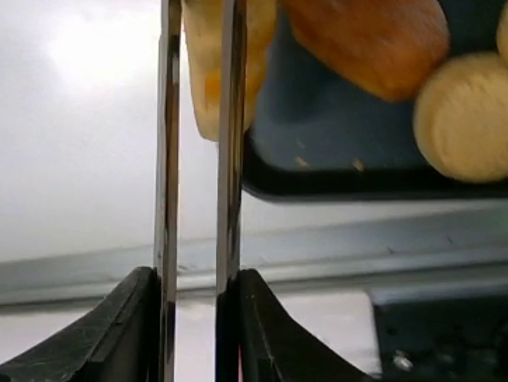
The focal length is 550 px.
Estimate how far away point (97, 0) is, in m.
0.35
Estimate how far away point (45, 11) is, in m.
0.36
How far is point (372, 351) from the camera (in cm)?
36.5
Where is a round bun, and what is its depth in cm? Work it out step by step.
Location: (480, 122)
Opposite edges: (480, 54), (480, 181)
Apparent size = 181 - 54 = 127 px
Real size: about 6.6 cm
Distance = focal length * real size / apparent size = 550 * 6.6 / 127 = 28.6 cm
